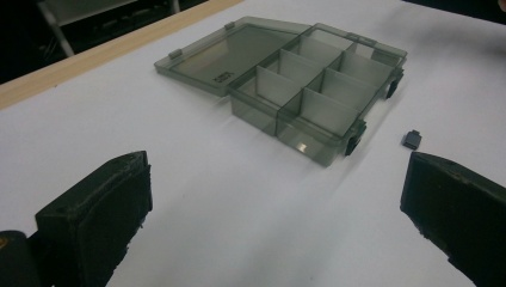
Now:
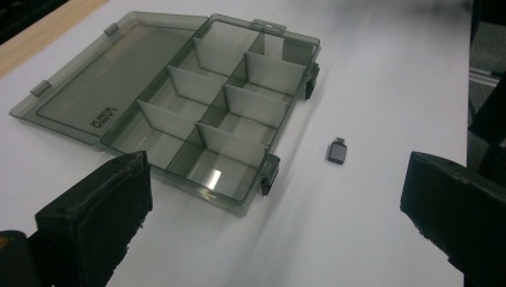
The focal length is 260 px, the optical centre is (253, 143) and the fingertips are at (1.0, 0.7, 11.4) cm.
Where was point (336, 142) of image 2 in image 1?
[412, 132]
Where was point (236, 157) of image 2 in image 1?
[324, 125]
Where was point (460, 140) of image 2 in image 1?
out of view
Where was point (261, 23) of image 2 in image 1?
[356, 35]
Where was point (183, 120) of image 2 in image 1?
[291, 84]
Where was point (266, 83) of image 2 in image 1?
[357, 76]
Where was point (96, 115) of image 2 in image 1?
[217, 75]
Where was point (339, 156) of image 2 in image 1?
[414, 142]
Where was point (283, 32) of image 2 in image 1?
[374, 44]
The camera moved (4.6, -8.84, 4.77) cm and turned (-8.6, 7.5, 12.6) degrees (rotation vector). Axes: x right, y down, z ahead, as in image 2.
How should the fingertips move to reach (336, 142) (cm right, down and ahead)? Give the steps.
Match in image 1: (412, 132)
Lens distortion: small
Corrected for the turn = (412, 132) rotated by (8.6, -7.5, -12.6) degrees = (362, 65)
Shift in y = 65 - 142 = -77 px
Pixels from centre = 65 - 143 = -78 px
Depth = (focal length · move down - pixels from centre · move ahead) / shift = (260 · (-8.84) - (-78) · 4.77) / (-77) = (-2298.4 - (-372.06)) / (-77) = -1926.34 / (-77) = 25.0 cm
Right of the camera = (x - centre x) · depth / focal length = (336 - 253) · 25.0 / 260 = 8.0 cm
Down from the camera = (y - centre y) · depth / focal length = (142 - 143) · 25.0 / 260 = -0.1 cm
Offset = (right, down, depth) - fingertips = (8.0, -0.1, 25.0) - (1.0, 0.7, 11.4) = (7.0, -0.8, 13.6) cm
If I closed now, would that point be between the fingertips? no
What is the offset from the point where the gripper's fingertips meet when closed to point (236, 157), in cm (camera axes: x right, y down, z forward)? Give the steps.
Match in image 1: (324, 125)
Lens distortion: small
Corrected for the turn = (324, 125) rotated by (8.6, -7.5, -12.6) degrees = (280, 75)
Shift in y = 75 - 157 = -82 px
Pixels from centre = 75 - 143 = -68 px
Depth = (focal length · move down - pixels from centre · move ahead) / shift = (260 · (-8.84) - (-68) · 4.77) / (-82) = (-2298.4 - (-324.36)) / (-82) = -1974.04 / (-82) = 24.1 cm
Right of the camera = (x - centre x) · depth / focal length = (236 - 253) · 24.1 / 260 = -1.6 cm
Down from the camera = (y - centre y) · depth / focal length = (157 - 143) · 24.1 / 260 = 1.3 cm
Offset = (right, down, depth) - fingertips = (-1.6, 1.3, 24.1) - (1.0, 0.7, 11.4) = (-2.6, 0.6, 12.7) cm
If I closed now, would that point be between the fingertips? no
